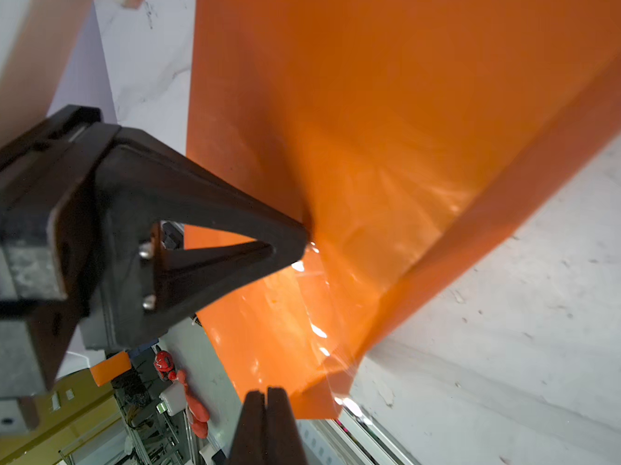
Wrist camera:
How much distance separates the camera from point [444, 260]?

0.109 meters

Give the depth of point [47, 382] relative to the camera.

0.073 meters

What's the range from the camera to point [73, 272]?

0.069 meters

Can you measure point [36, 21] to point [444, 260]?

0.128 meters

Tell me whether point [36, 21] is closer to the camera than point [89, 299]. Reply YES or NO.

YES

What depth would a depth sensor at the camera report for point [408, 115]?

0.091 meters

